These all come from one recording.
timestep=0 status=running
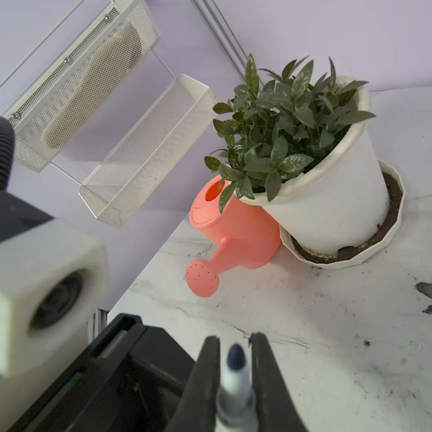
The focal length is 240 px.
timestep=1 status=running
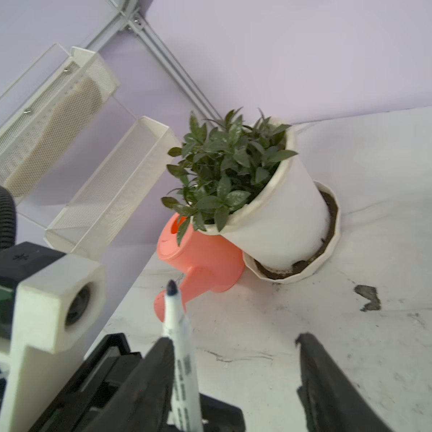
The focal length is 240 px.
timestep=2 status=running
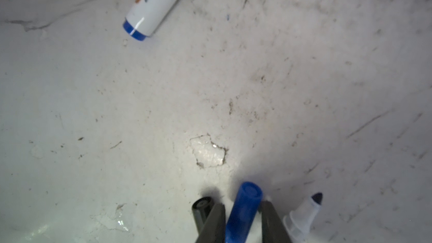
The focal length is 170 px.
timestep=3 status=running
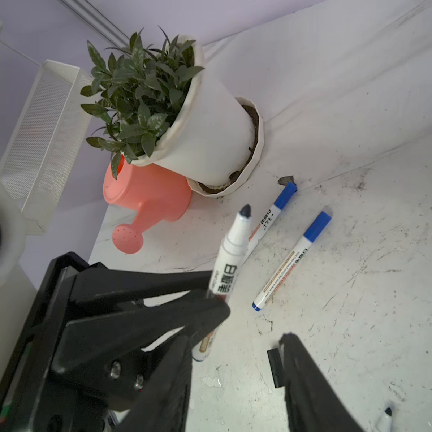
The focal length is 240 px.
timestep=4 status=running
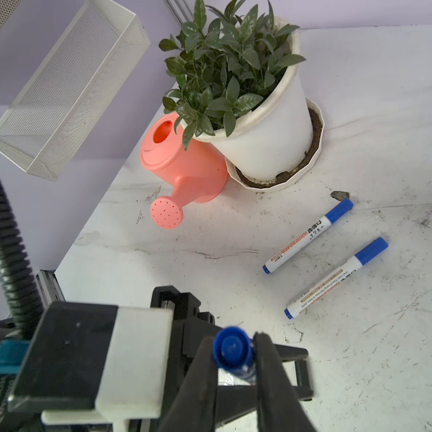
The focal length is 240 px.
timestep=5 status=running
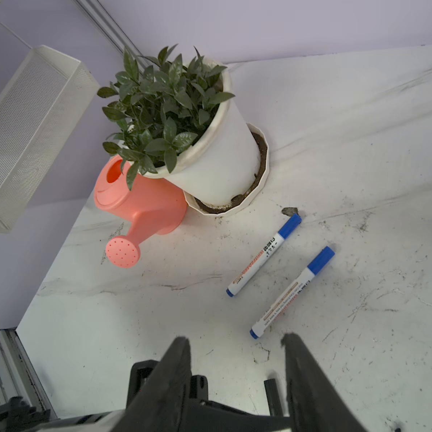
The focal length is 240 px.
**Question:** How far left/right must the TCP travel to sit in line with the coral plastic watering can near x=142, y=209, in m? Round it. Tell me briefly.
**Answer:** Estimate: 0.14 m to the left.

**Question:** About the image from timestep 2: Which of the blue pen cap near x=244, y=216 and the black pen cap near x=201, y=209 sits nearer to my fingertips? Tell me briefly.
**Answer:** closer: the blue pen cap

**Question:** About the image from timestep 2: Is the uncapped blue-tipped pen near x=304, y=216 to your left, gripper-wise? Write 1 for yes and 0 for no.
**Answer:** 0

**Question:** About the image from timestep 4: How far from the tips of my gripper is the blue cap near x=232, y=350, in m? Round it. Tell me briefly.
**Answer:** That's about 0.02 m.

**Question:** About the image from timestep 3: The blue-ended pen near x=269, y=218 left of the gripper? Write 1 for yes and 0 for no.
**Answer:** 0

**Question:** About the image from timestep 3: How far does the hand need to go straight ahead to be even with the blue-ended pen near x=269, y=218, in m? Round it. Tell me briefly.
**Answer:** About 0.21 m.

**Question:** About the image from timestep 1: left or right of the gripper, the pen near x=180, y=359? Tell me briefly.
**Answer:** left

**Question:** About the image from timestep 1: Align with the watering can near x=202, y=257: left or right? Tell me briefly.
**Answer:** The answer is left.

